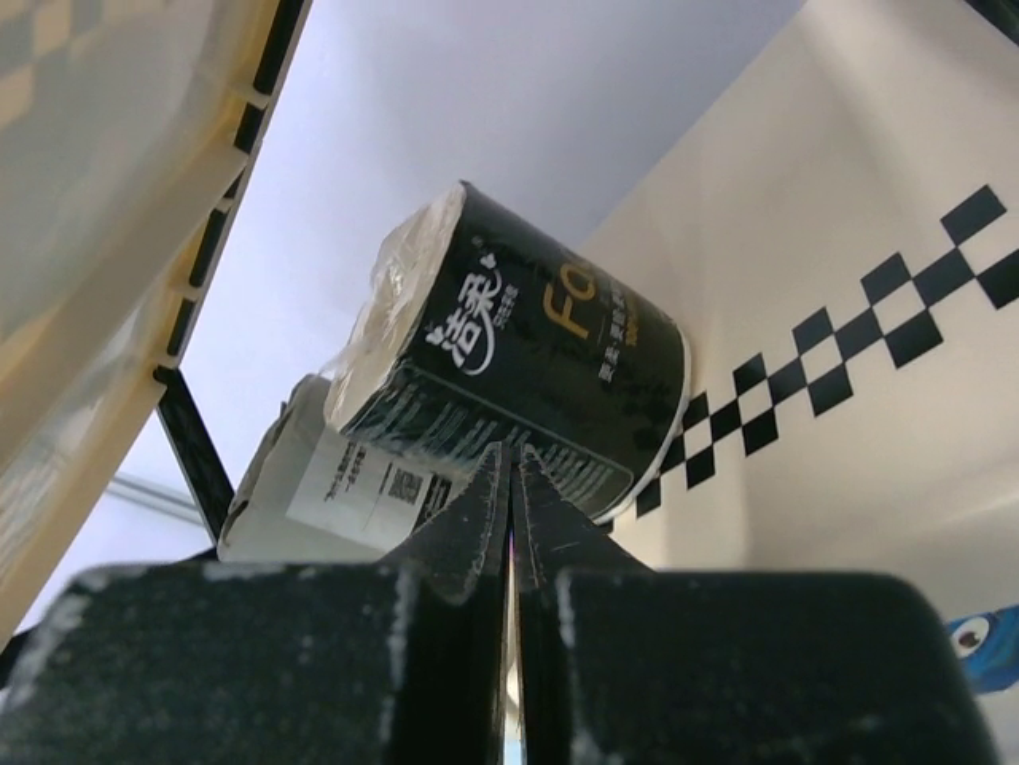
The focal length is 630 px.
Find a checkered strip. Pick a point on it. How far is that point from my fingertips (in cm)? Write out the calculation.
Where the fingertips would meet: at (511, 456), depth: about 14.9 cm
Checkered strip: at (897, 319), depth: about 16.1 cm
Forward = object depth - fingertip depth = 16.1 - 14.9 = 1.2 cm
Right of the fingertips: about 10.0 cm
Down from the fingertips: about -3.4 cm
Straight-line distance = sqrt(forward^2 + right^2 + down^2) = sqrt(1.2^2 + 10.0^2 + (-3.4)^2) = 10.6 cm
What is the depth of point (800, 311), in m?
0.195
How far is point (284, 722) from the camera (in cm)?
2.9
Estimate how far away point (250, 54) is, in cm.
28.3
